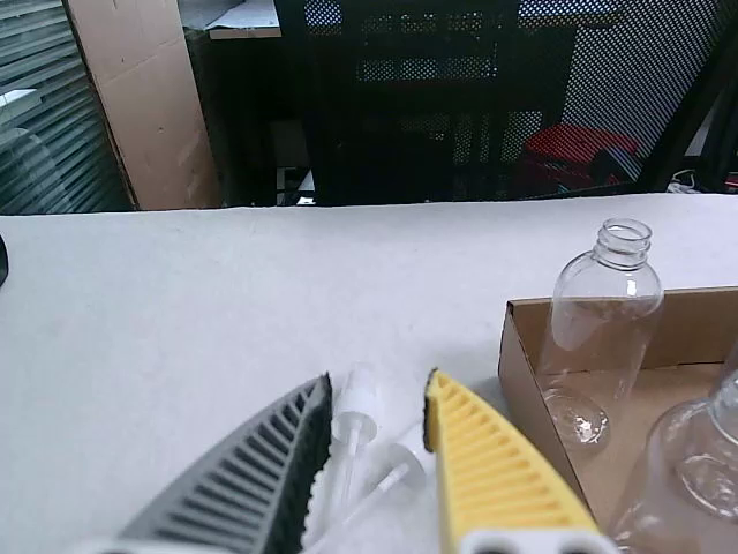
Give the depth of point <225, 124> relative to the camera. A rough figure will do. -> about 1639 millimetres
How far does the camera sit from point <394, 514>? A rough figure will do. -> about 249 millimetres
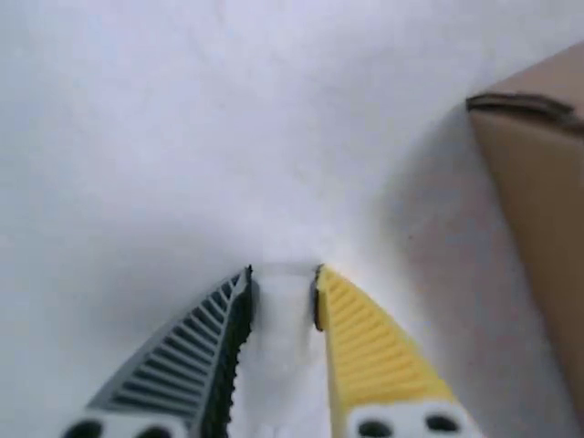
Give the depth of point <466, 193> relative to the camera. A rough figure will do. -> about 142 millimetres
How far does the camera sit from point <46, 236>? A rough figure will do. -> about 156 millimetres
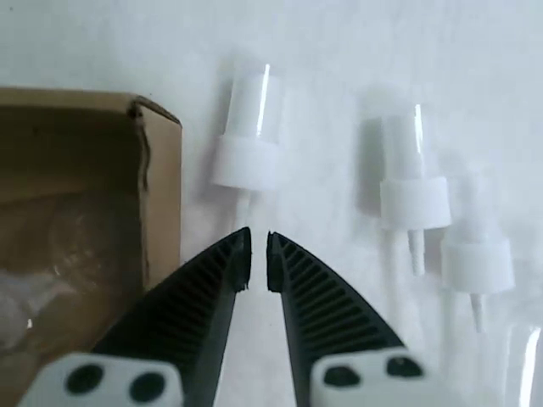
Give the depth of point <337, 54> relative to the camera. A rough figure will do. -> about 139 millimetres
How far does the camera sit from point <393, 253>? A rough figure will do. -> about 149 millimetres
